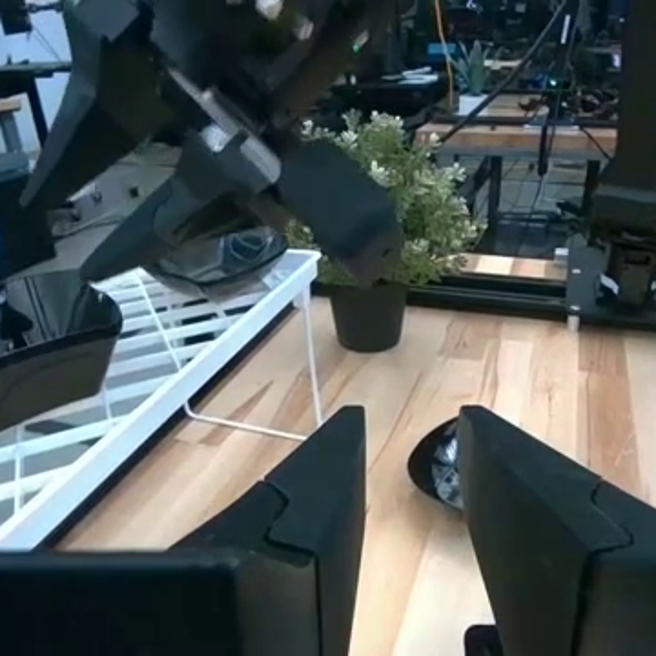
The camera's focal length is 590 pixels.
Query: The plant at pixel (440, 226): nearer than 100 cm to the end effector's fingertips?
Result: Yes
